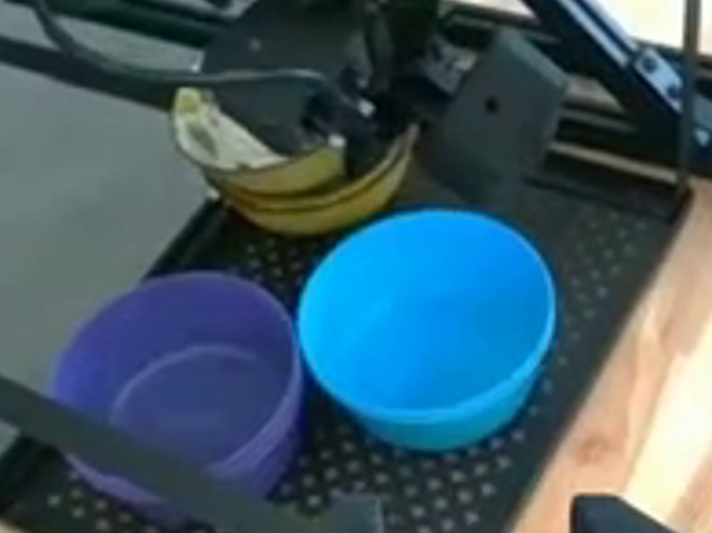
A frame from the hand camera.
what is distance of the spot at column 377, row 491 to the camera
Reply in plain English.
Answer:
It's 21.7 inches away.
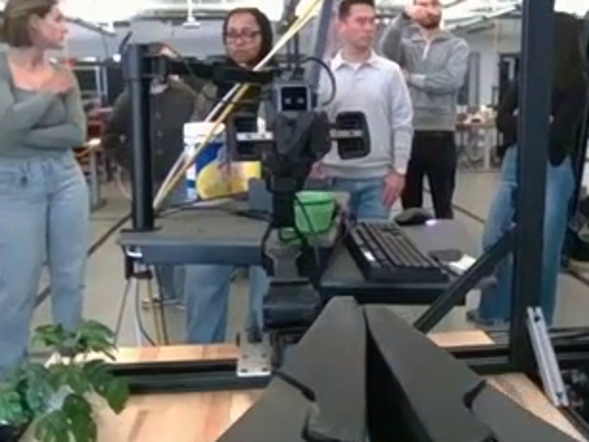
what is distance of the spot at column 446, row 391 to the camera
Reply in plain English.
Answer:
It's 2.8 inches away.
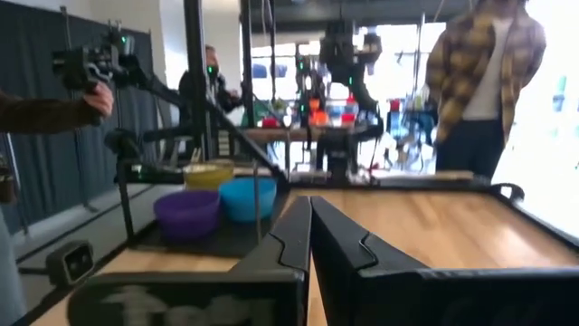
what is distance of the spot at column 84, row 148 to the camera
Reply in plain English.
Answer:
It's 115.4 inches away.
